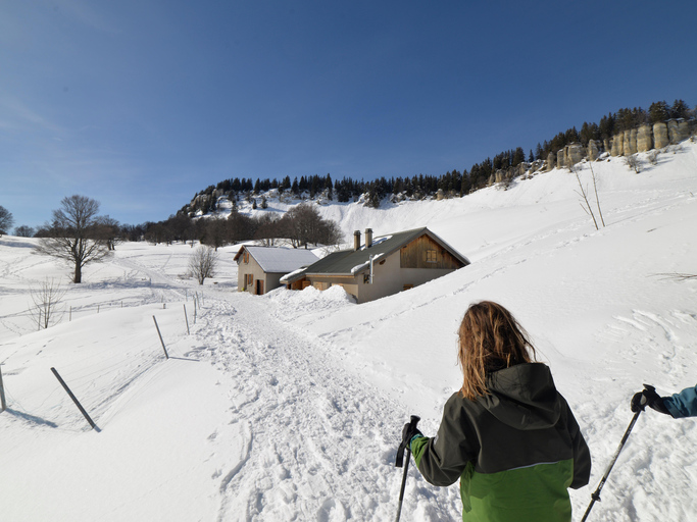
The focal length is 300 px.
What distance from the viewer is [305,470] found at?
3.89 m

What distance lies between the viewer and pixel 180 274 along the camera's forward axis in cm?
4294

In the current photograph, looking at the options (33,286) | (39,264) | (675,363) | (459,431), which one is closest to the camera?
(459,431)

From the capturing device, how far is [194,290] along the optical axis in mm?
31939

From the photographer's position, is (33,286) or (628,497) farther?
(33,286)

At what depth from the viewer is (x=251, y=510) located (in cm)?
327

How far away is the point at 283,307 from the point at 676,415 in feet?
58.1

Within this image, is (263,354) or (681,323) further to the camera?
(263,354)

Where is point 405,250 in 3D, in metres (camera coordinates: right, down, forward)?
(3.81, -0.69, 20.19)

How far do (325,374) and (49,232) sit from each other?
41.0m

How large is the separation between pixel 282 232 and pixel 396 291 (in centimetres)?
5017

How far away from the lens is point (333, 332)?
10.8 metres

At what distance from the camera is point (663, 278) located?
300 inches

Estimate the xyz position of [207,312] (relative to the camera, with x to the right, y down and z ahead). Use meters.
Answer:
(-8.20, 3.02, 17.17)

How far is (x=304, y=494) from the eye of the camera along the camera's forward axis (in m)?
3.49

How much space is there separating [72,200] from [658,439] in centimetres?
4641

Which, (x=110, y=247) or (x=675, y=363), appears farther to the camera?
(x=110, y=247)

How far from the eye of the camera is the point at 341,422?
16.7 ft

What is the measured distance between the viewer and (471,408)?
164 centimetres

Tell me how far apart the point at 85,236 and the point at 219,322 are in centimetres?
3116

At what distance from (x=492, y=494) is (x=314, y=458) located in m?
3.13

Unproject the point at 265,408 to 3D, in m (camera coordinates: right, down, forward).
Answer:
(-1.55, 2.75, 5.52)

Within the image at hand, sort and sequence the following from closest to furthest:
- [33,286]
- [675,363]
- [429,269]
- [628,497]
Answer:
[628,497] < [675,363] < [429,269] < [33,286]
